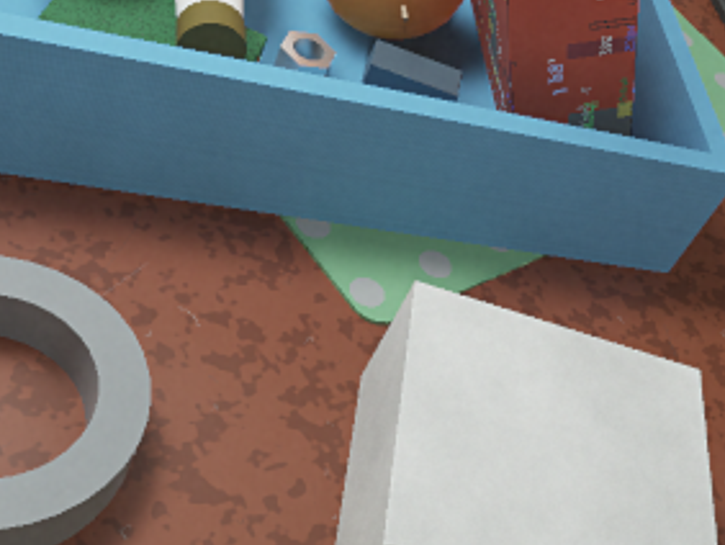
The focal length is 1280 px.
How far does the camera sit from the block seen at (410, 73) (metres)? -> Around 0.653 meters
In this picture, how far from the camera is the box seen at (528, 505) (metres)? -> Around 0.452 meters
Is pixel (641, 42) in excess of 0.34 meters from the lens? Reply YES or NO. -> YES
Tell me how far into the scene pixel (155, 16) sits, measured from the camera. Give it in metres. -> Around 0.600 meters
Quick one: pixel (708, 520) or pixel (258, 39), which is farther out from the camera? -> Pixel (258, 39)
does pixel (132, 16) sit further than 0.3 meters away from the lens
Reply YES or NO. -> YES
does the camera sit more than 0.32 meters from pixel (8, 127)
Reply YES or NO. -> YES
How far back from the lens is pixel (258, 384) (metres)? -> Around 0.532 meters
